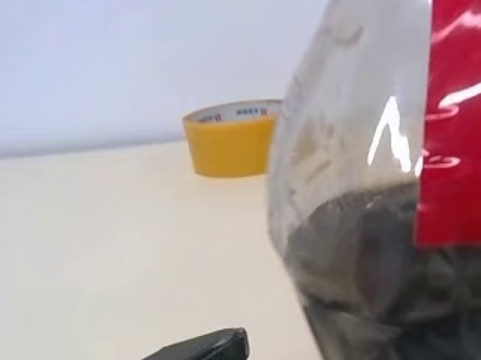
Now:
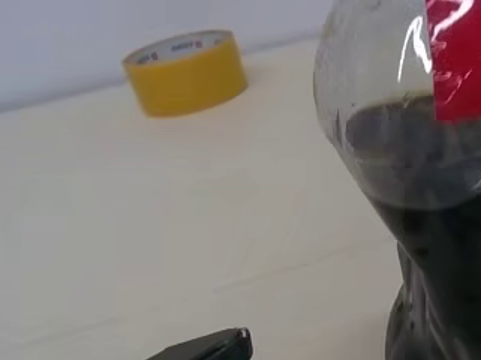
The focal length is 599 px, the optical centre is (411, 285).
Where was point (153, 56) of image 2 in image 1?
[216, 117]
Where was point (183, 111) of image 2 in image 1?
[233, 175]
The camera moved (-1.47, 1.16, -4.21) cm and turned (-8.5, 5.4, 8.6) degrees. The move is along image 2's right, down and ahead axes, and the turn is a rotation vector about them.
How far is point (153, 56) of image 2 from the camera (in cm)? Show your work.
In image 1: (216, 117)
Lens distortion: small
Corrected for the turn = (216, 117) rotated by (8.5, -5.4, -8.6) degrees = (107, 47)
Parallax in x = 107 - 153 = -46 px
Pixels from centre = 107 - 411 = -304 px
Depth = (focal length × move right - pixels from centre × move ahead) / parallax = (599 × (-1.47) - (-304) × (-4.21)) / (-46) = (-880.53 - 1279.84) / (-46) = -2160.37 / (-46) = 47.0 cm
